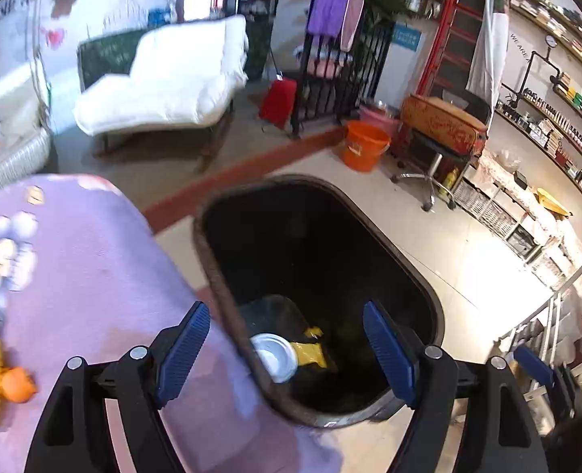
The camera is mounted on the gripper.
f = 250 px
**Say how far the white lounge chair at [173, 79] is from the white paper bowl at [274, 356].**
Around 147.6cm.

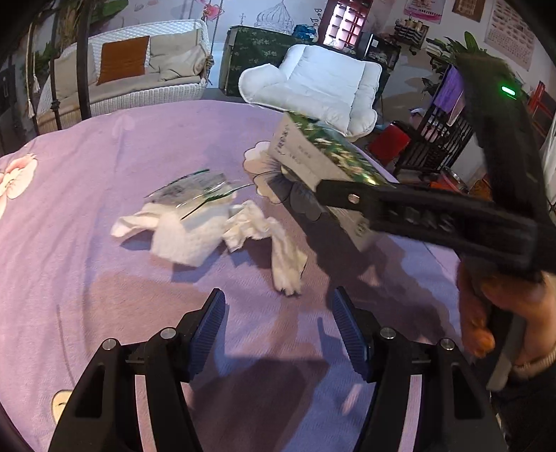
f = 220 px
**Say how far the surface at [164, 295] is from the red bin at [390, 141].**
Around 176.5cm.

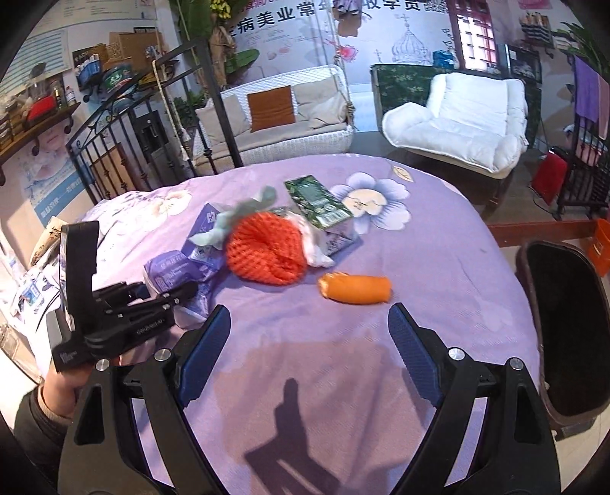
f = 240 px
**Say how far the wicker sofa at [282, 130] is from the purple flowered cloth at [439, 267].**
Around 148.4cm.

